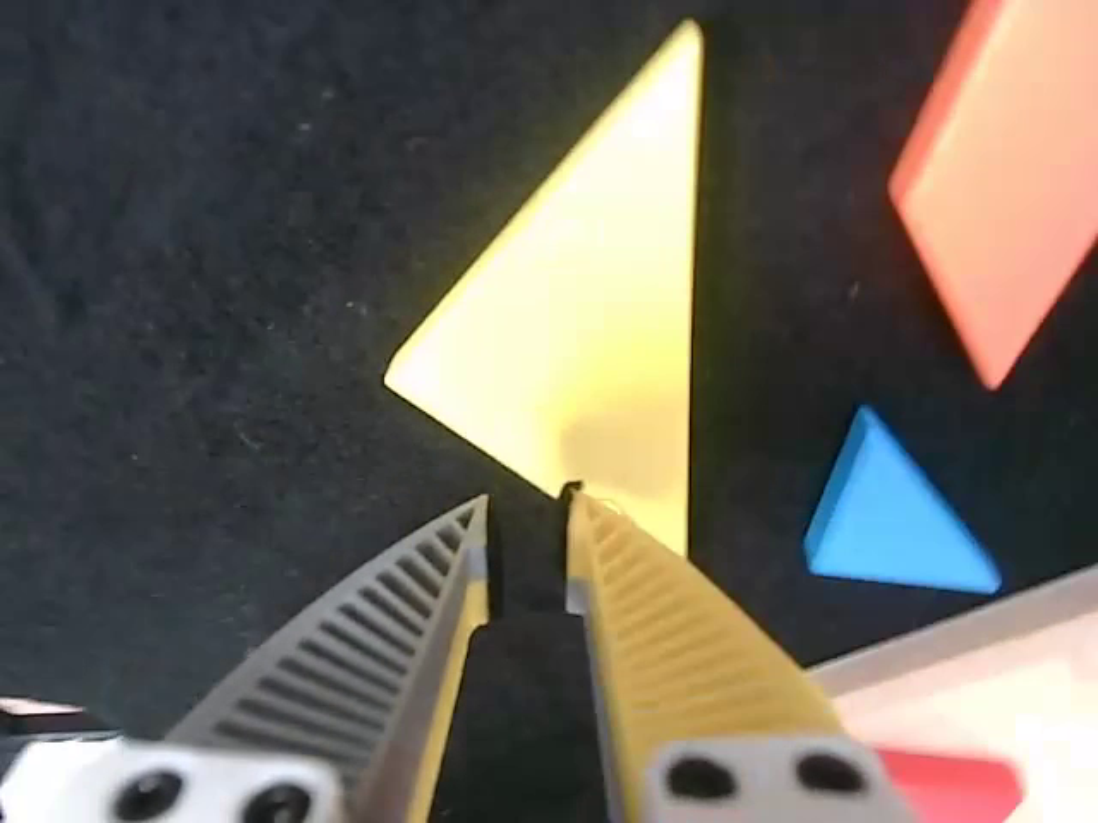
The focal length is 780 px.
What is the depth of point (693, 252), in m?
0.12
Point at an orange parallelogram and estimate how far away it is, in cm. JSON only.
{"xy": [1004, 191], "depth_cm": 10.3}
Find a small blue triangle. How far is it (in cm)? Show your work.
Location: (892, 523)
Opposite edges: (833, 575), (938, 492)
Size in the image = sqrt((938 - 833)^2 + (575 - 492)^2) = 134 px
Physical size ≈ 2.5 cm
Depth = focal length * physical size / size in the image = 780 * 2.5 / 134 = 14.6 cm
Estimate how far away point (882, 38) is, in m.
0.10
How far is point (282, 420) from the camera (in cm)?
14.0
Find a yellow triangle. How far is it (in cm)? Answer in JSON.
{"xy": [584, 343], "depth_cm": 12.5}
